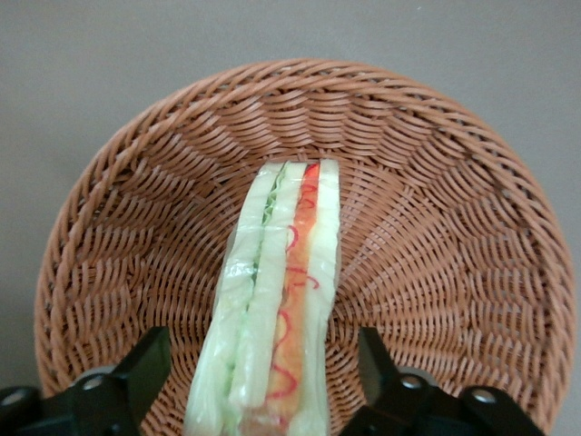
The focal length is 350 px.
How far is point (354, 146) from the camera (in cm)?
21.2
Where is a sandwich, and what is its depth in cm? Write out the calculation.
Position in the image: (277, 301)
Endpoints: (215, 294), (333, 302)
Span in pixels = sqrt((333 - 215)^2 + (302 - 294)^2) = 118 px
True span: about 5.0 cm
Distance = focal length * true span / span in pixels = 350 * 5.0 / 118 = 14.8 cm
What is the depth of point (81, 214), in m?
0.181
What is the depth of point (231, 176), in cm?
22.1
